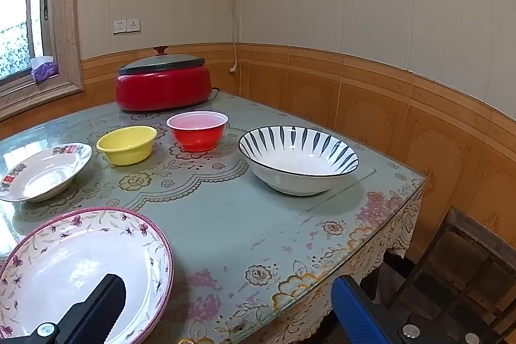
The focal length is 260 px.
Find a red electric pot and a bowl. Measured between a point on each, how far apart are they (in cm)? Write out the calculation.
Red electric pot: at (176, 80), depth ≈ 65.5 cm
Bowl: at (197, 131), depth ≈ 42.6 cm
Difference in the image plane ≈ 23.8 cm
Depth difference = 65.5 - 42.6 = 22.9 cm
Total distance = sqrt(difference in the image plane^2 + depth difference^2) = sqrt(23.8^2 + 22.9^2) = 33.0 cm
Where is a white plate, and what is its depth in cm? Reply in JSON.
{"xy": [59, 264], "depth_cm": 23.5}
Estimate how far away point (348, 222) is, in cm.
30.4
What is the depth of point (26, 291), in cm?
19.7
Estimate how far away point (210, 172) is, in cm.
40.7
